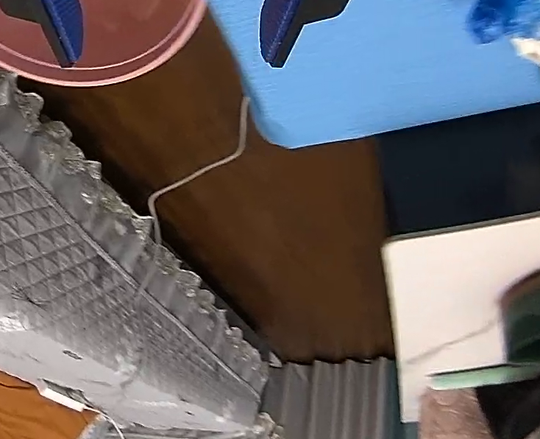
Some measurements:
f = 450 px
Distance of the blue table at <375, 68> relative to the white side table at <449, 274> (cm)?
17.6 cm

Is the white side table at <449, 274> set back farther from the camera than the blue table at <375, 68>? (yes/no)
yes

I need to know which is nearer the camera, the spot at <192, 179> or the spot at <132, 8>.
the spot at <132, 8>

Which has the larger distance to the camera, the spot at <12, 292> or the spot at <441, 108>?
the spot at <12, 292>

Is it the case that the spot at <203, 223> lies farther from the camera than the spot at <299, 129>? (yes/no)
yes

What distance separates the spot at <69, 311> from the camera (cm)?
69.9 cm

